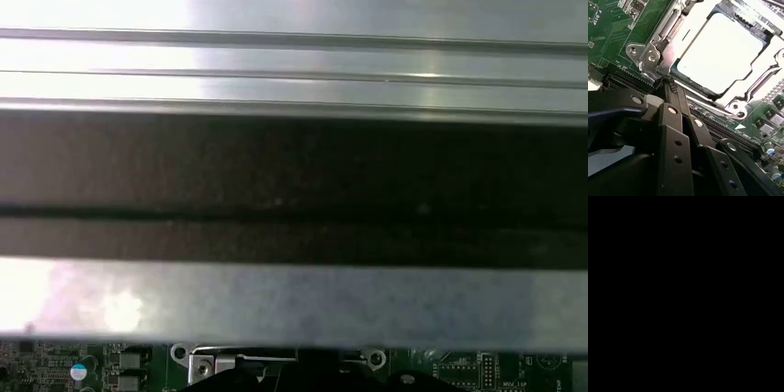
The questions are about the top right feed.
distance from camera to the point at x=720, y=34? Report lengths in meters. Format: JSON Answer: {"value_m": 0.148}
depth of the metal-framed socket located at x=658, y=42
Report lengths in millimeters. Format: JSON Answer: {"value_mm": 150}
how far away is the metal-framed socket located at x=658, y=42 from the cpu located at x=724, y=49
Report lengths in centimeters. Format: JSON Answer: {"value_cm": 4.1}
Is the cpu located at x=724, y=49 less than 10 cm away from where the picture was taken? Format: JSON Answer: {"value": false}
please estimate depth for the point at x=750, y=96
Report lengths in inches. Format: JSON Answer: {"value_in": 6.9}
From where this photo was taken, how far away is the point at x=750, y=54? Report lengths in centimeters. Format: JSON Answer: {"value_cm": 15.7}
